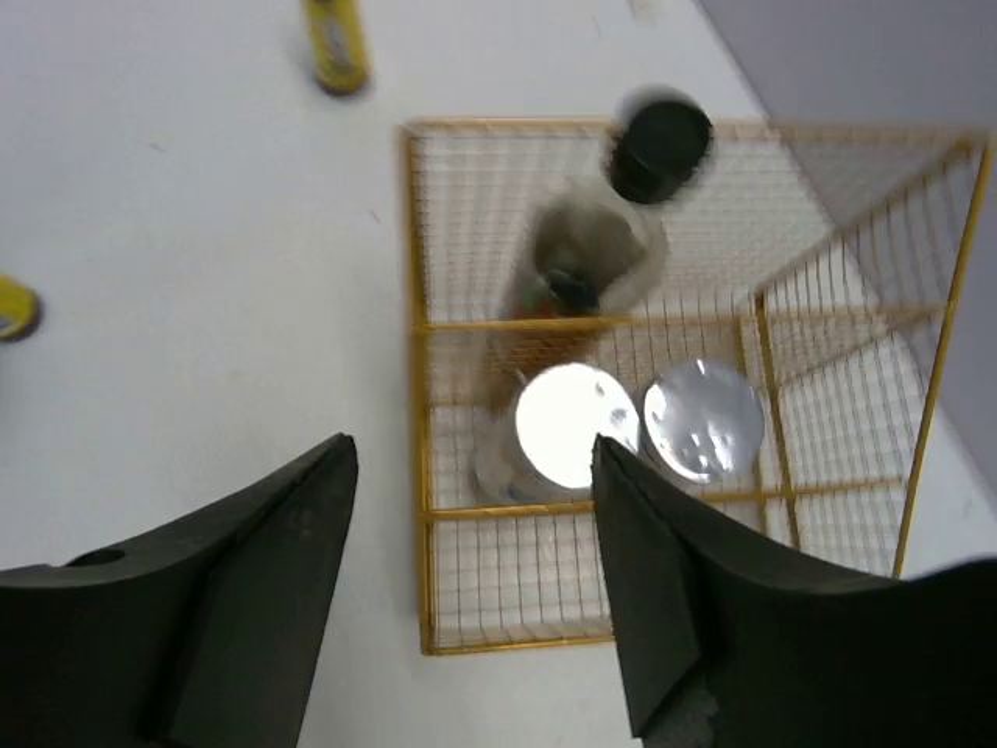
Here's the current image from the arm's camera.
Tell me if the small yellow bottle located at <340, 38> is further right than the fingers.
Nope.
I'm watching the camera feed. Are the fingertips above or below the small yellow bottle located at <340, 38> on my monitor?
In the picture, the fingertips are below the small yellow bottle located at <340, 38>.
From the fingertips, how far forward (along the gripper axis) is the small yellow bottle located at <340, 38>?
15.4 in more.
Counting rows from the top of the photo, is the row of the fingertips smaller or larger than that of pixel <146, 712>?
The row number is smaller for the fingertips.
